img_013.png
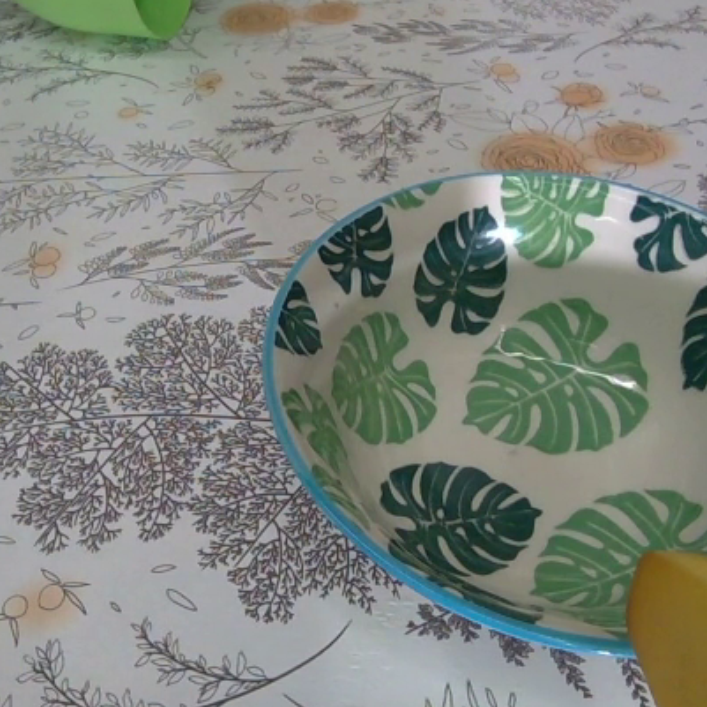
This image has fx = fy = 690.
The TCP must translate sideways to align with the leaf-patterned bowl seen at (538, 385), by 2.8in right.
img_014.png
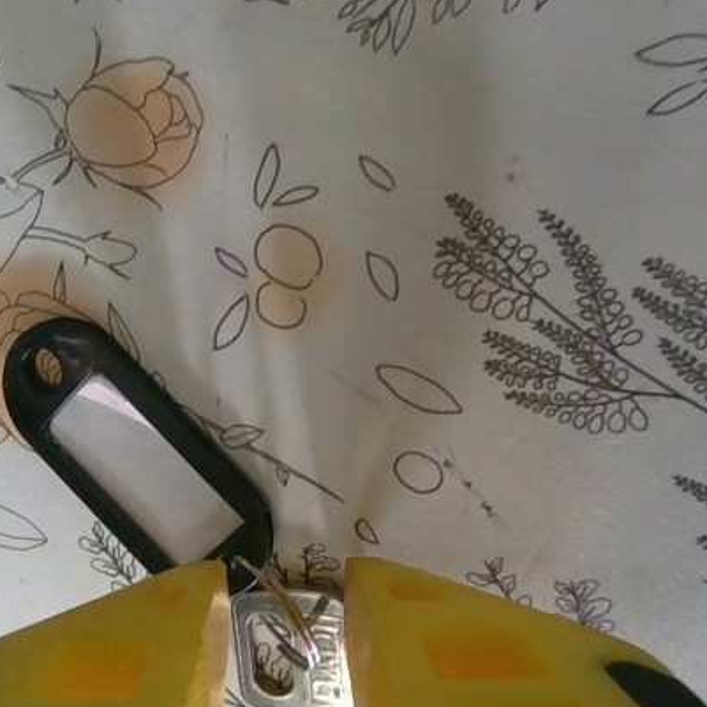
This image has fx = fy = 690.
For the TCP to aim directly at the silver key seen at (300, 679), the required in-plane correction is 0.1in right and 0.8in down.
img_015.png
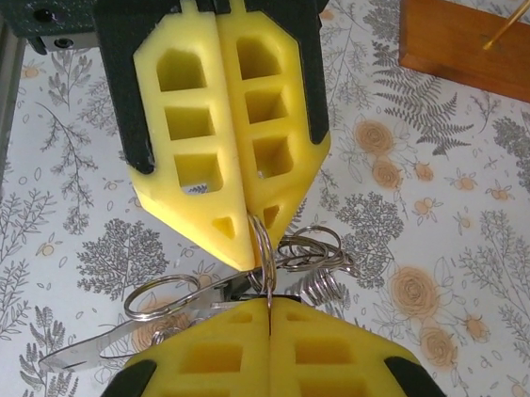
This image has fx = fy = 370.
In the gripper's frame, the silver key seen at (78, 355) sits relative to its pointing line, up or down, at 5.2in down.
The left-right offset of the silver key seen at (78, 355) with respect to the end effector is 4.7in left.
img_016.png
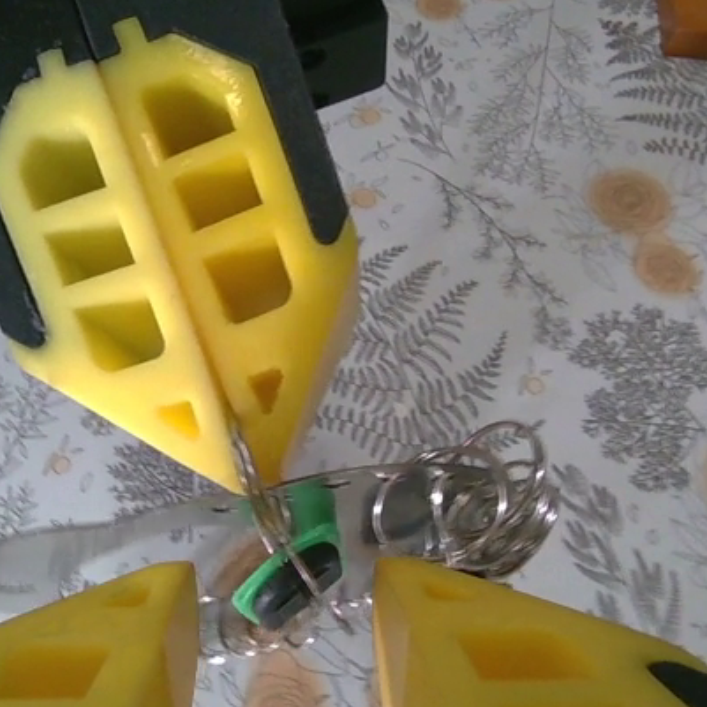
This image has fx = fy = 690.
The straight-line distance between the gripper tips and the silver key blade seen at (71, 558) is 7.9in.
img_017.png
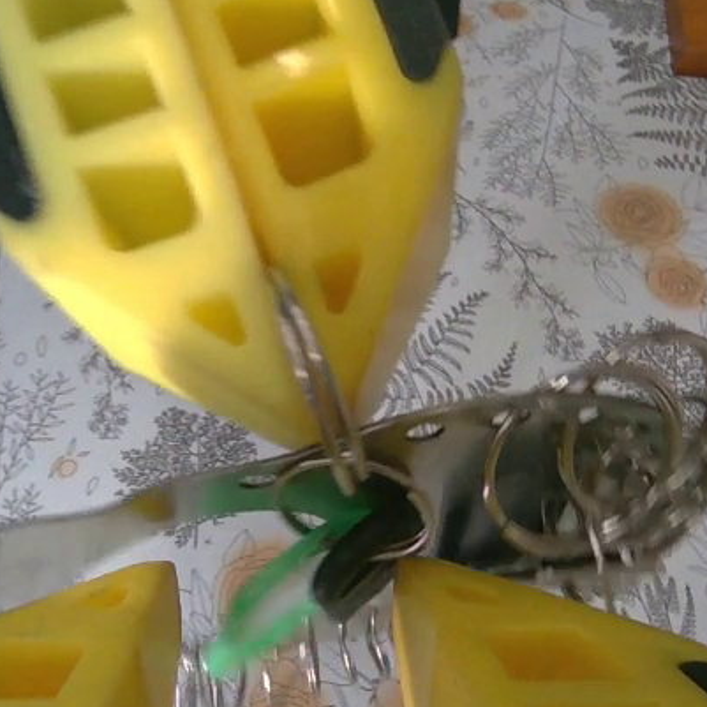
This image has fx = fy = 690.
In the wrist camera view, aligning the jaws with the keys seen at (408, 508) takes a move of 0.6in right and 0.5in up.
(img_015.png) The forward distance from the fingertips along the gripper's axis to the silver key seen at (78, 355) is 3.8in.
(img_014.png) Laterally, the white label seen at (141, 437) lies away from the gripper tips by 0.8in left.
